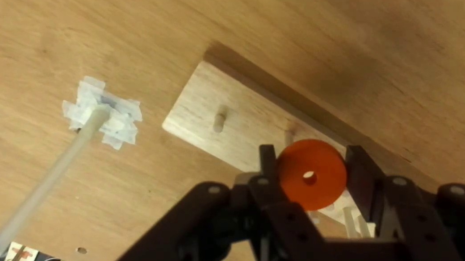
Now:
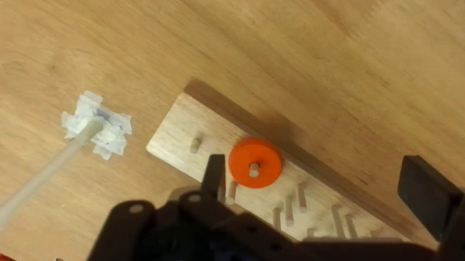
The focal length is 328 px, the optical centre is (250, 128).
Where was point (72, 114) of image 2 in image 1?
[74, 103]
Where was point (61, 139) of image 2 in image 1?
[65, 130]
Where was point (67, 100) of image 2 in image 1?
[66, 88]
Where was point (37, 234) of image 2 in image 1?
[55, 226]
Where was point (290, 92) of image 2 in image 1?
[323, 64]
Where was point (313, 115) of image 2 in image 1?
[350, 90]
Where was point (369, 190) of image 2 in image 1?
[412, 168]
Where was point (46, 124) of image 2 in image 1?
[46, 115]
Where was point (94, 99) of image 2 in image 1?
[96, 85]
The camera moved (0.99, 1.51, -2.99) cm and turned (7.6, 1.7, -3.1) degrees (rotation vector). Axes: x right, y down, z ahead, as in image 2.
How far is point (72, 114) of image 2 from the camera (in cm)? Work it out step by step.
Match in image 1: (74, 103)
Lens distortion: small
Without the rotation = (74, 103) rotated by (-7.6, -1.7, 3.1) degrees = (62, 137)
Disparity in y = 137 - 114 = 23 px
Pixels from centre = 137 - 128 = 9 px
Depth = (focal length * move down - pixels from centre * move ahead) / disparity = (328 * 1.51 - 9 * (-2.99)) / 23 = (495.28 - (-26.91)) / 23 = 522.19 / 23 = 22.7 cm
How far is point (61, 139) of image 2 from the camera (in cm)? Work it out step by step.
Match in image 1: (65, 130)
Lens distortion: small
Without the rotation = (65, 130) rotated by (-7.6, -1.7, 3.1) degrees = (49, 164)
Disparity in y = 164 - 139 = 25 px
Pixels from centre = 164 - 128 = 36 px
Depth = (focal length * move down - pixels from centre * move ahead) / disparity = (328 * 1.51 - 36 * (-2.99)) / 25 = (495.28 - (-107.64)) / 25 = 602.92 / 25 = 24.1 cm
